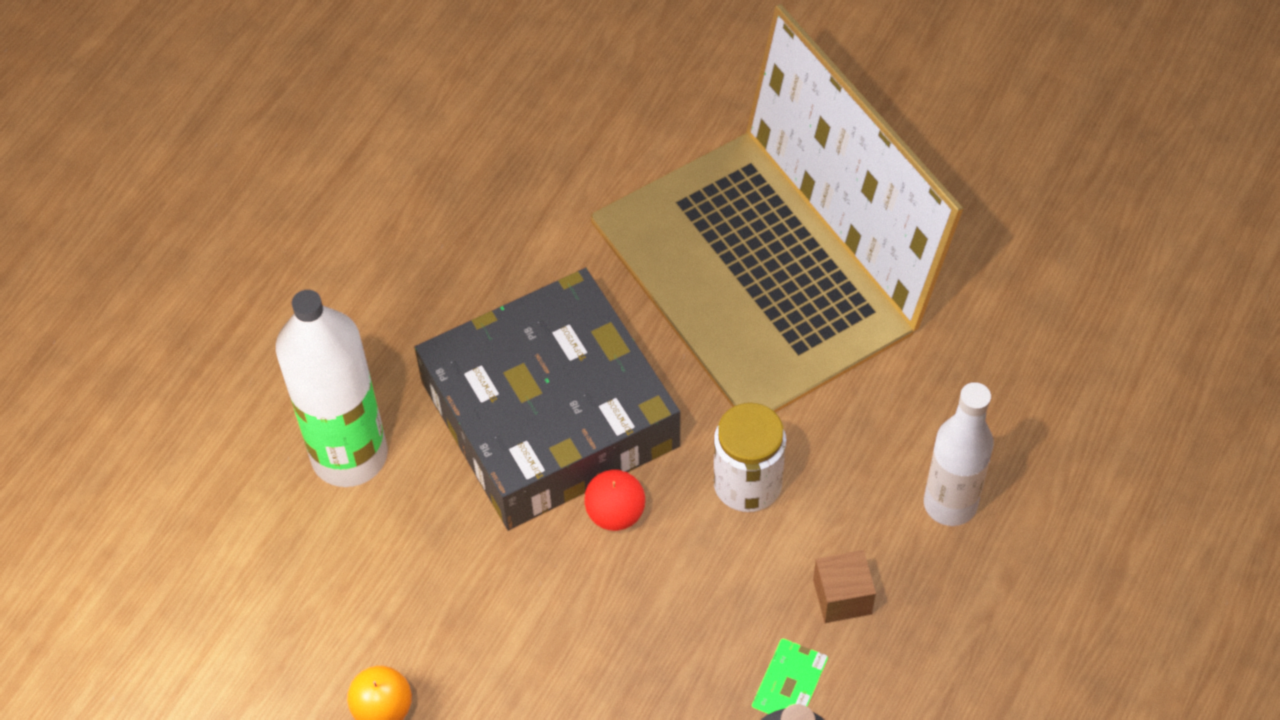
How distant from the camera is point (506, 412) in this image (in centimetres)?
226.6

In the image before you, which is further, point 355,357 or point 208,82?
point 208,82

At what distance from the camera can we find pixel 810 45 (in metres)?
2.354

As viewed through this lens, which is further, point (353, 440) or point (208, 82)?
point (208, 82)

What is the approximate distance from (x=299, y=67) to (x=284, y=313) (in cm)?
38.0

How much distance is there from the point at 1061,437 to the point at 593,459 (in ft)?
1.761

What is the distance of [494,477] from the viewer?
2223 mm

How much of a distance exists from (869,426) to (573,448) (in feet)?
1.150

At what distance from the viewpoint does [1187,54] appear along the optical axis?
2624 millimetres

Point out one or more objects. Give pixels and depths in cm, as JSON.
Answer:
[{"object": "cube", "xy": [844, 586], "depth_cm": 217.7}, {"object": "bottle", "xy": [331, 392], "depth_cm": 214.1}]

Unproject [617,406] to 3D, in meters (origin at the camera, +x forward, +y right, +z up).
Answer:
(2.268, -0.025, -0.051)

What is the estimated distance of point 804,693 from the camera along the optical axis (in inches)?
85.40

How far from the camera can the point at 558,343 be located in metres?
2.313

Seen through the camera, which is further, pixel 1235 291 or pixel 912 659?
pixel 1235 291

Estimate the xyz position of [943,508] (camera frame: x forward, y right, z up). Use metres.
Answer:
(2.245, 0.332, -0.163)

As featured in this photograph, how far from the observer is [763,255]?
8.053ft

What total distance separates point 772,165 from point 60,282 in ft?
2.873

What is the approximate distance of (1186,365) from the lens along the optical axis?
7.799ft
